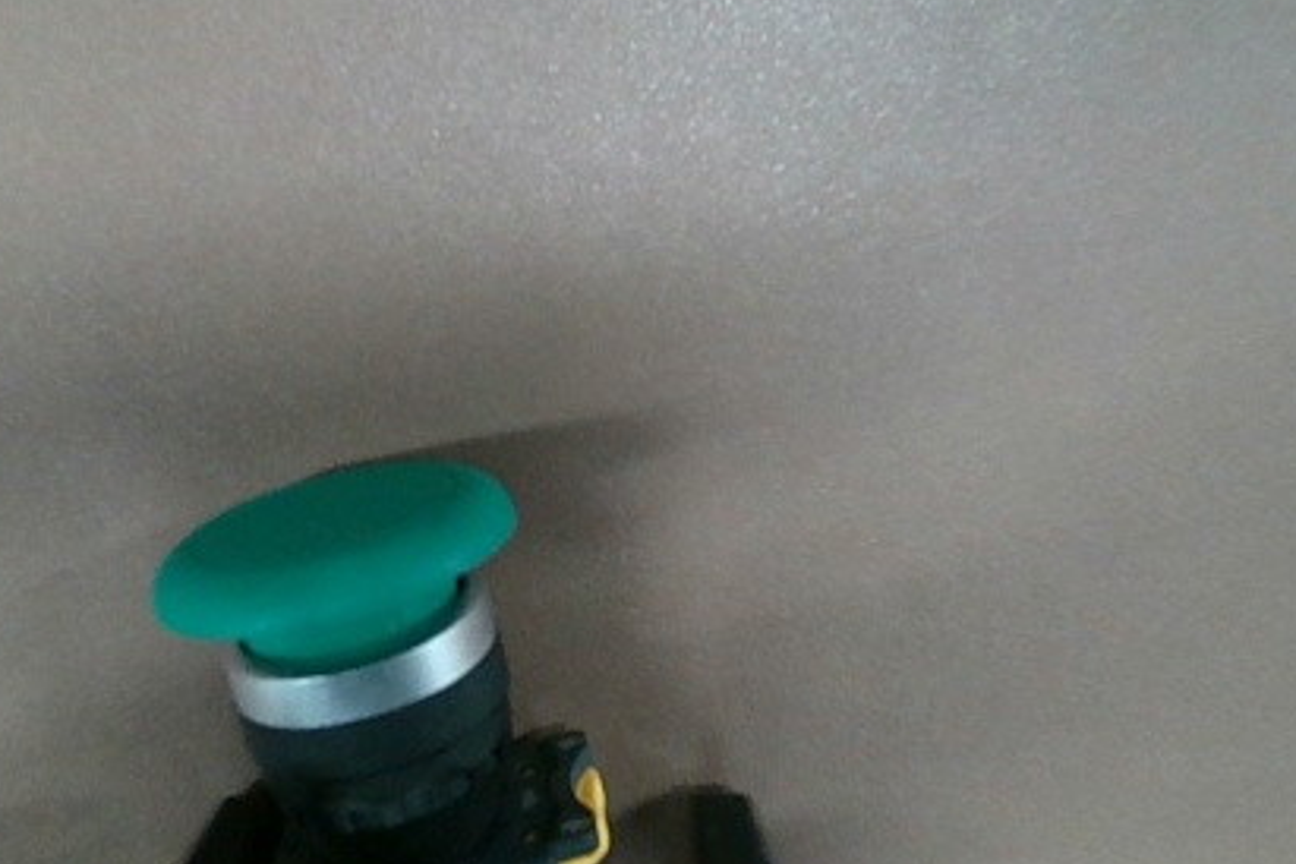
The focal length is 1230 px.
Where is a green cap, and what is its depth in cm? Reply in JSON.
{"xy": [338, 569], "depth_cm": 13.0}
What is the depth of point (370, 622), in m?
0.130
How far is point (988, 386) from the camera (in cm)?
14.7
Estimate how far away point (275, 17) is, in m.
0.138
